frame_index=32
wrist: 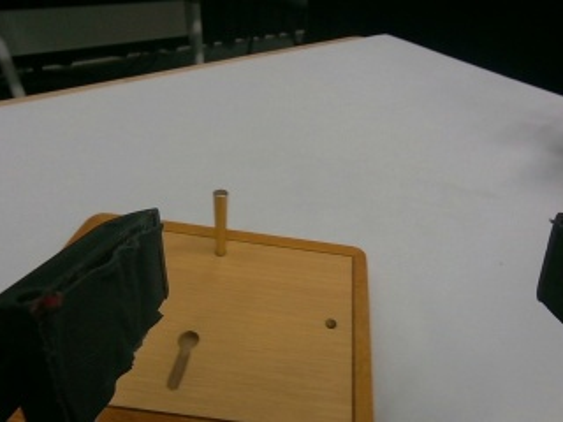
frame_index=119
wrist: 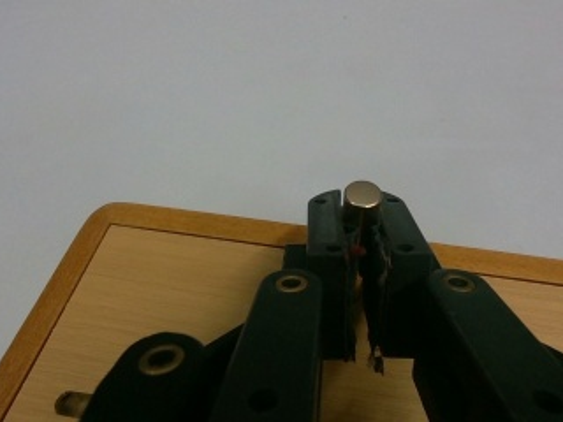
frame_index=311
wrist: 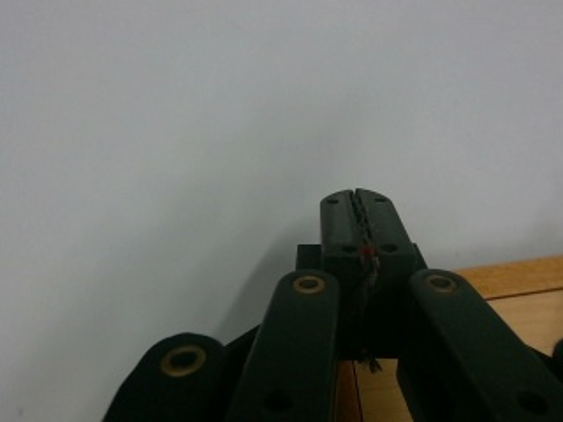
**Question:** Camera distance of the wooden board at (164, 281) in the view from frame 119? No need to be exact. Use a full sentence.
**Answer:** The wooden board at (164, 281) in the view from frame 119 appears at a camera distance of 0.12 m.

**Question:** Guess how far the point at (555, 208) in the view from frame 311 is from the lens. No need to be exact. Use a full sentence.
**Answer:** Relative to the camera, the point at (555, 208) in the view from frame 311 sits at a depth of 0.13 m.

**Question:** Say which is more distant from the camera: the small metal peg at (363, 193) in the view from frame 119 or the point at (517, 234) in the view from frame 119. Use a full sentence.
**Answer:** Checking the small metal peg at (363, 193) in the view from frame 119 against the point at (517, 234) in the view from frame 119, the farther from the camera turns out to be the point at (517, 234) in the view from frame 119.

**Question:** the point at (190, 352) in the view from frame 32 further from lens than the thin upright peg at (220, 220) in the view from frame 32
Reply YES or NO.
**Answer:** NO.

